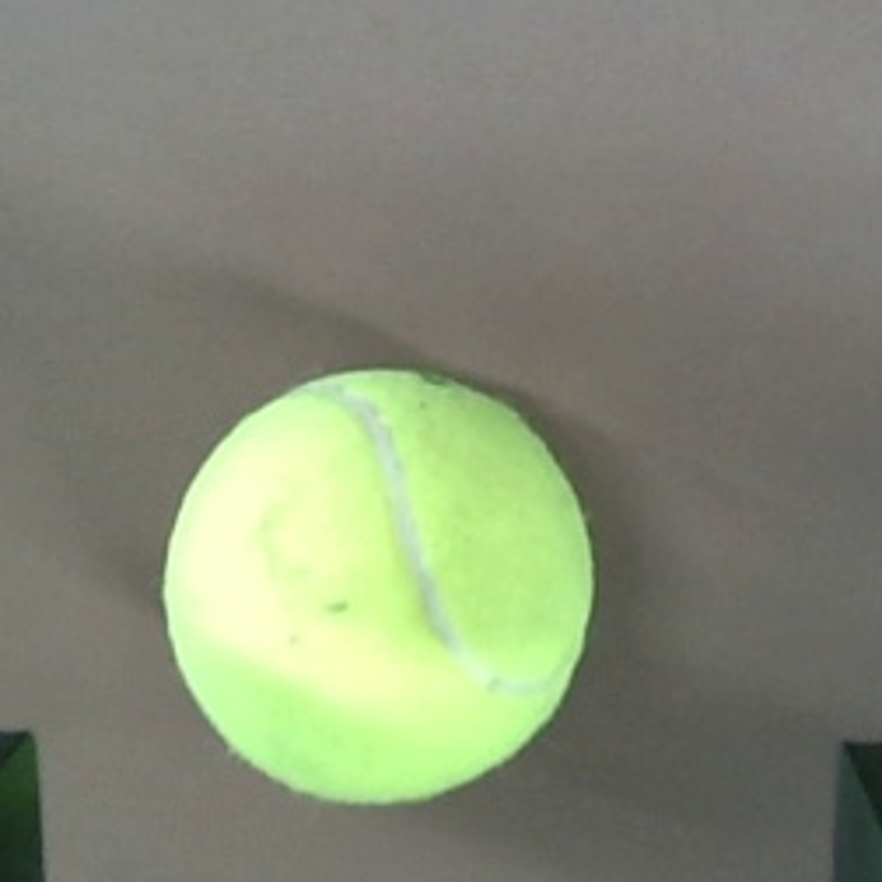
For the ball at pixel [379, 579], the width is 2.5 inches.
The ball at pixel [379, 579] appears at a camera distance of 7.1 inches.
